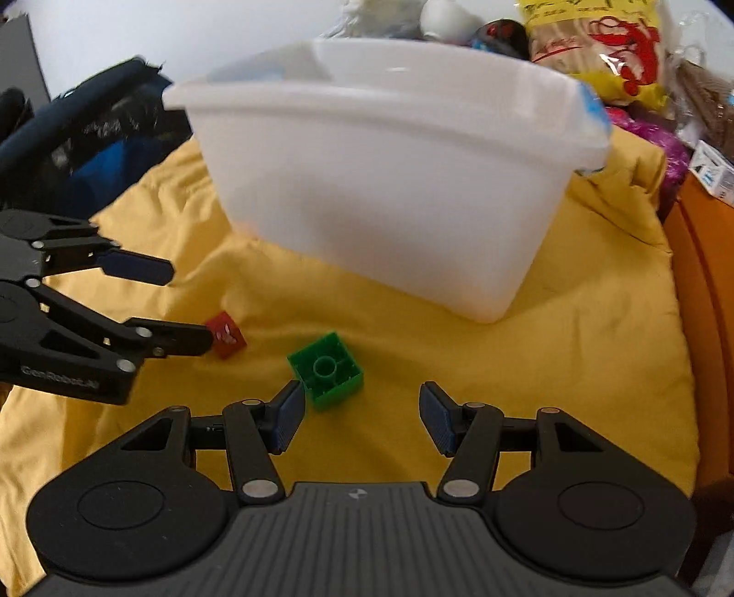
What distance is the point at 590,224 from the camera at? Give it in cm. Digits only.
27.0
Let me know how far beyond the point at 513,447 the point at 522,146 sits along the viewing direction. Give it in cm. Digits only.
2.2
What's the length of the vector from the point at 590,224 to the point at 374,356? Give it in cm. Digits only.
24.8
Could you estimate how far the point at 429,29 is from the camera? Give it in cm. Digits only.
41.2
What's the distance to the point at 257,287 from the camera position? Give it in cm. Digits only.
23.9
